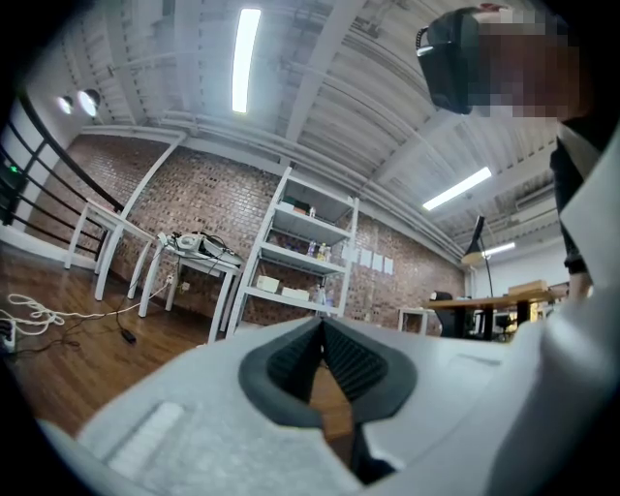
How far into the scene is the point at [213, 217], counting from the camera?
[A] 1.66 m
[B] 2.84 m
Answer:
[A]
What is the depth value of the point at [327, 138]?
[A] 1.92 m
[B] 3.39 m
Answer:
[A]
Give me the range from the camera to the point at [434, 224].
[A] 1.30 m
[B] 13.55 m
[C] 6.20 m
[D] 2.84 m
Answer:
[D]
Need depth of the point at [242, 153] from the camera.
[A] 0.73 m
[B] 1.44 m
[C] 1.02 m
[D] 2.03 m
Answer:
[D]
